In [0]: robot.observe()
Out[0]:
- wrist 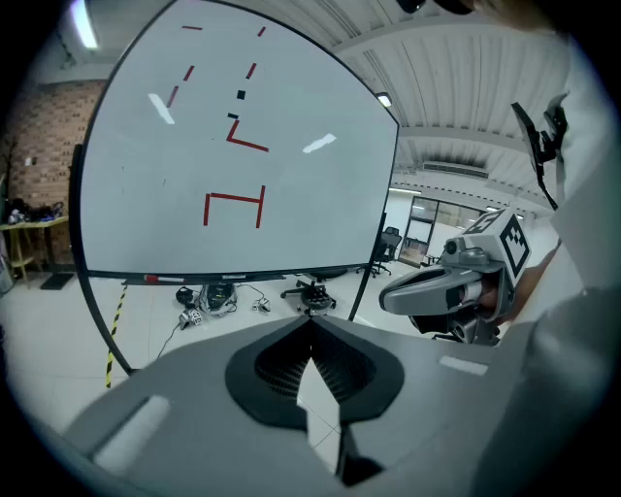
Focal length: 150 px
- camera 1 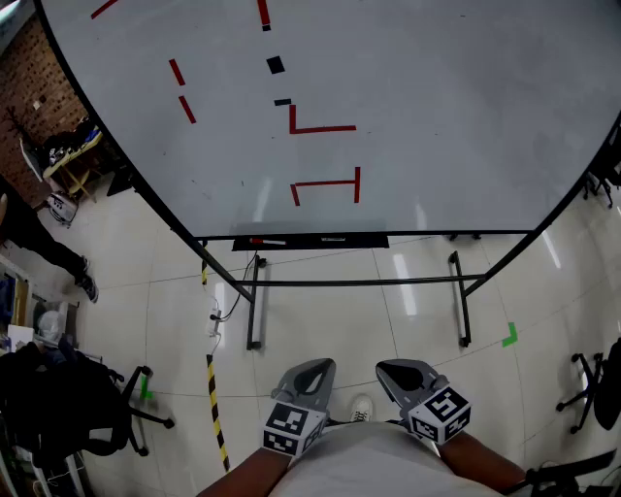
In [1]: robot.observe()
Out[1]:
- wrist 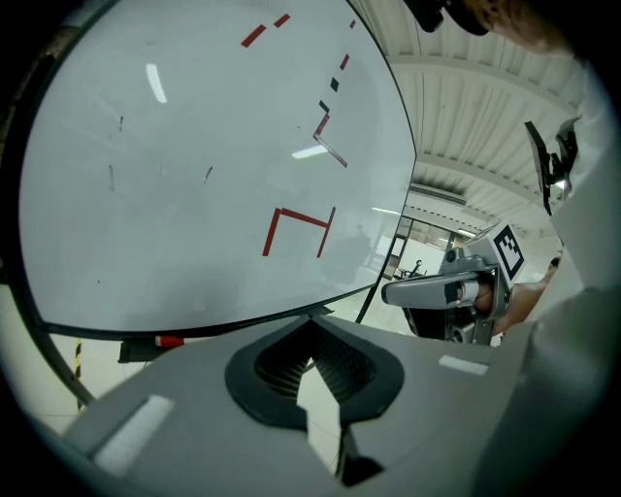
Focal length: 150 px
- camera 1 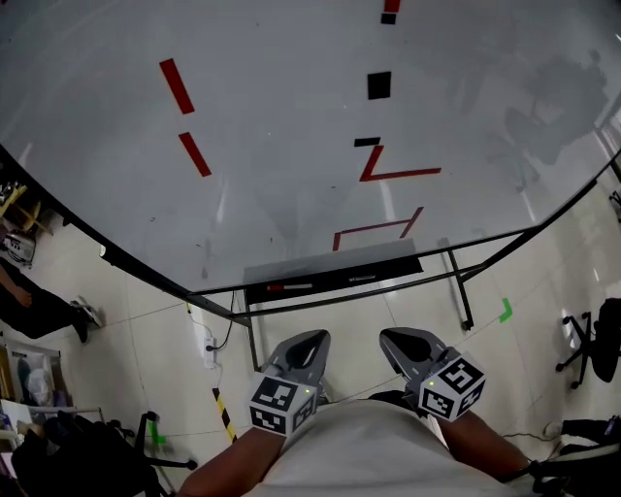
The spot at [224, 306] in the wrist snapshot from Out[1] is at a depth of 21 cm.
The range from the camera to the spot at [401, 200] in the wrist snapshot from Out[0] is 474 cm.
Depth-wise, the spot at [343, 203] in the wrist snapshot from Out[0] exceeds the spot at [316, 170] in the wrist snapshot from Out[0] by 12 cm.
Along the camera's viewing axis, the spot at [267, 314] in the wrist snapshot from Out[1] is 29 cm out.
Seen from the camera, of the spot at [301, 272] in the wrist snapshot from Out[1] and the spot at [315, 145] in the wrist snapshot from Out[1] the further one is the spot at [301, 272] in the wrist snapshot from Out[1].
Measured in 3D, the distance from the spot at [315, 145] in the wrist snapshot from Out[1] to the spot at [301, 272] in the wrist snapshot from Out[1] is 26 cm.
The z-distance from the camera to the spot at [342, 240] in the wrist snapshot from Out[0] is 65 cm.
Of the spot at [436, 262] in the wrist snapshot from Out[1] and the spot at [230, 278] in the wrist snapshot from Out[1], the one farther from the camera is the spot at [436, 262] in the wrist snapshot from Out[1].
